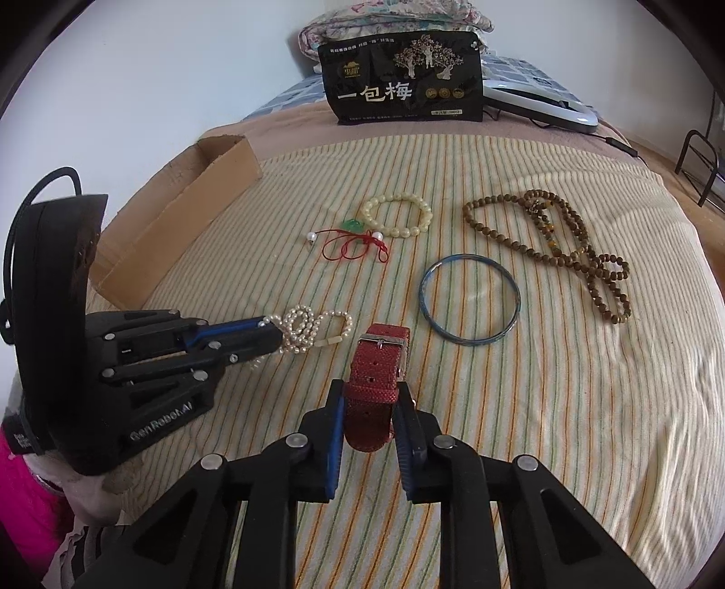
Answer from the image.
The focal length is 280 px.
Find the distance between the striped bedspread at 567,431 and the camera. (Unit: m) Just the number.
0.118
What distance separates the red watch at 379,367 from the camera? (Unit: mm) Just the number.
107
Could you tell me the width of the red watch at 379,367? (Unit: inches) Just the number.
0.8
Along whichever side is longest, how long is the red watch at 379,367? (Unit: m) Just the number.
0.057
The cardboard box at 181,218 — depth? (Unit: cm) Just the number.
24.9
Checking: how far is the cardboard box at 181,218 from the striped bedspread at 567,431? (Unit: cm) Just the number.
38.7
